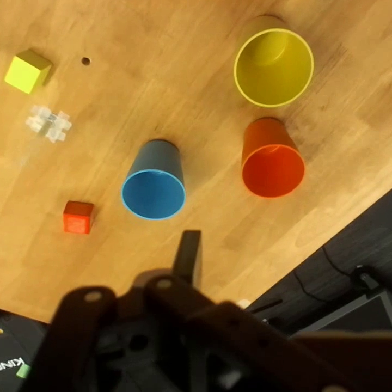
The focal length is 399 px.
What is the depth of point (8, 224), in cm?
60.4
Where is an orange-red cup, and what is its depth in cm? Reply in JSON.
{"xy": [272, 169], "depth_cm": 51.1}
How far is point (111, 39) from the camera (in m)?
0.440
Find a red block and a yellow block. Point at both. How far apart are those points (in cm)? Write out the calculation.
Red block: at (77, 216), depth ≈ 56.4 cm
Yellow block: at (28, 70), depth ≈ 42.8 cm
Gap across the image ≈ 16.2 cm
Depth gap = 56.4 - 42.8 = 13.6 cm
Total distance = √(gap across the image² + depth gap²) = √(16.2² + 13.6²) = 21.2 cm
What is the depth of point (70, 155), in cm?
53.2
